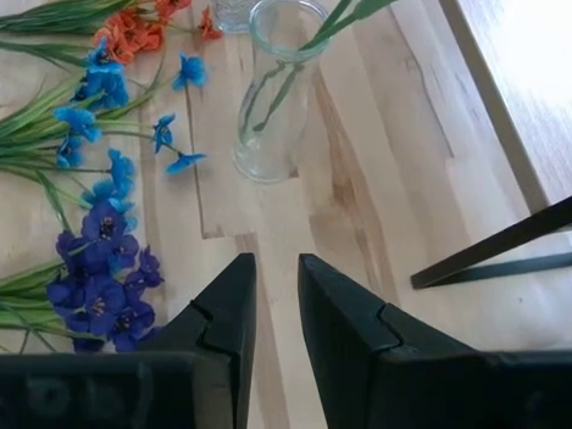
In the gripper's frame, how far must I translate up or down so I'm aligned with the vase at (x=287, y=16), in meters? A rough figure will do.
Move 0.08 meters up.
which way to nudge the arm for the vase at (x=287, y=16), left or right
Right, judging by the image.
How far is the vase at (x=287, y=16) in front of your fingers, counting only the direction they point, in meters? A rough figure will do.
About 0.15 meters along the axis.
